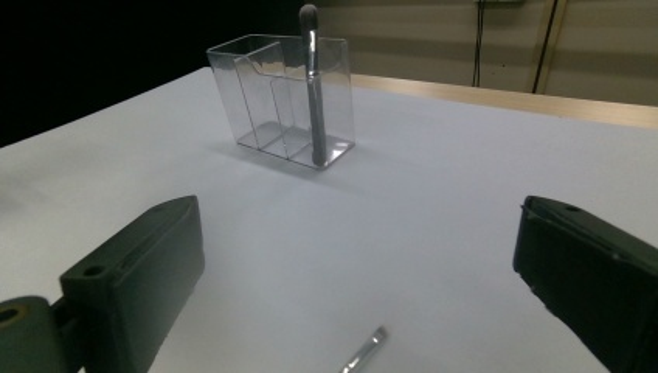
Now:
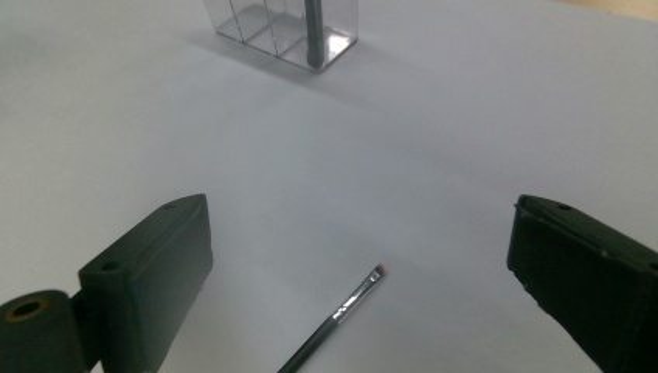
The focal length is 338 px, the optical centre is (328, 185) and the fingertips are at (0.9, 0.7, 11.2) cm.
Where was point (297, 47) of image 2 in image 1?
[304, 151]
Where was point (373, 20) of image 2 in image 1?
[366, 130]
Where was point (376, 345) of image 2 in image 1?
out of view
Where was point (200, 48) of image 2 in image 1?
[223, 155]
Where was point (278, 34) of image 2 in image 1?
[288, 142]
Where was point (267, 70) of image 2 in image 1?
[279, 170]
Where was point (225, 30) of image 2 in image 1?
[245, 141]
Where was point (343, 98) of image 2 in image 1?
[344, 188]
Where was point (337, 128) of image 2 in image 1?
[339, 212]
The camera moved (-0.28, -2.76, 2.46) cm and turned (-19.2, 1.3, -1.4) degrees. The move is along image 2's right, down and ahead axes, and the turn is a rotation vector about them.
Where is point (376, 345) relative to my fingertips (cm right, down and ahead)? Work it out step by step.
In image 1: out of view, so can't triangulate
Depth by eye ≈ 15.1 cm
Right of the camera = (x - centre x) × depth / focal length = (376 - 328) × 15.1 / 338 = 2.1 cm
Down from the camera = (y - centre y) × depth / focal length = (345 - 185) × 15.1 / 338 = 7.1 cm
From the fingertips = (right, down, depth) - fingertips = (2.1, 7.1, 15.1) - (0.9, 0.7, 11.2) = (1.2, 6.4, 3.9) cm
Between the fingers? no
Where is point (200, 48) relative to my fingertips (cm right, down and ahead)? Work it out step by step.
In image 1: (223, 155)
Lens distortion: small
Without the rotation = (223, 155) rotated by (19.2, -1.3, 1.4) degrees = (206, 29)
Disparity in y = 29 - 48 = -19 px
Pixels from centre = 29 - 185 = -156 px
Depth = (focal length × move down - pixels from centre × move ahead) / disparity = (338 × (-2.76) - (-156) × 2.46) / (-19) = (-932.88 - (-383.76)) / (-19) = -549.12 / (-19) = 28.9 cm
Right of the camera = (x - centre x) × depth / focal length = (200 - 328) × 28.9 / 338 = -10.9 cm
Down from the camera = (y - centre y) × depth / focal length = (48 - 185) × 28.9 / 338 = -11.7 cm
From the fingertips = (right, down, depth) - fingertips = (-10.9, -11.7, 28.9) - (0.9, 0.7, 11.2) = (-11.8, -12.4, 17.7) cm
Between the fingers? no
